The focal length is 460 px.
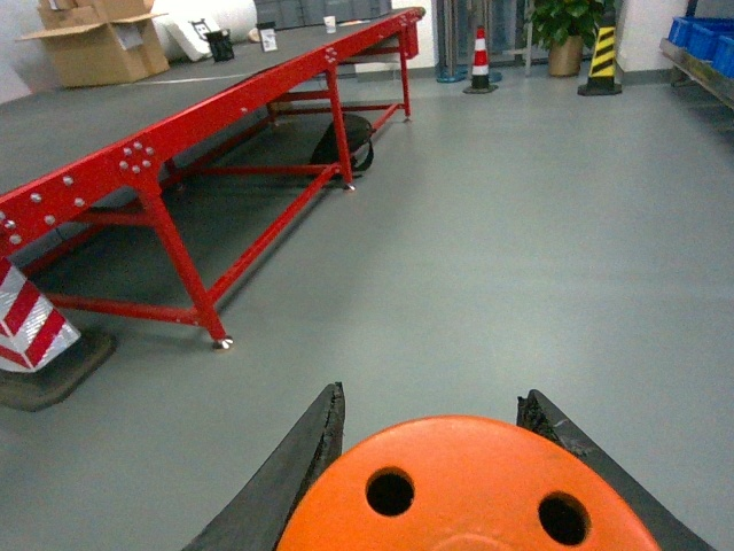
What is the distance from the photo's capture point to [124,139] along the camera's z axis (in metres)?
1.264

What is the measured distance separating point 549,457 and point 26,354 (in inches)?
77.02

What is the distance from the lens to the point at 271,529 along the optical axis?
0.063 metres

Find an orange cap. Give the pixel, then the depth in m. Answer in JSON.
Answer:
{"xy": [471, 488], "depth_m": 0.062}

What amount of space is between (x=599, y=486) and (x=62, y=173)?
1315 millimetres

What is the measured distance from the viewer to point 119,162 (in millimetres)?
1227

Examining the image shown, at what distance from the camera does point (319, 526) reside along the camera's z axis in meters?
0.061

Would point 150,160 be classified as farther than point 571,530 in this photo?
Yes

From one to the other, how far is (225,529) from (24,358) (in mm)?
1923

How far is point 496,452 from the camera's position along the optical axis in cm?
6.5

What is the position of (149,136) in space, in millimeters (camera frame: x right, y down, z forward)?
(-648, -430, 1314)

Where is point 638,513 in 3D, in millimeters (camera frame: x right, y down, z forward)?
(40, 34, 68)

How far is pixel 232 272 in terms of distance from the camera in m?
1.889

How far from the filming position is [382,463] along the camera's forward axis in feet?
0.217

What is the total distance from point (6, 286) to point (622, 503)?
1927mm

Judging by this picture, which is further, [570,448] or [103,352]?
[103,352]

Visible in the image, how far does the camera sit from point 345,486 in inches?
2.54

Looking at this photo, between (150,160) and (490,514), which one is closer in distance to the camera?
(490,514)
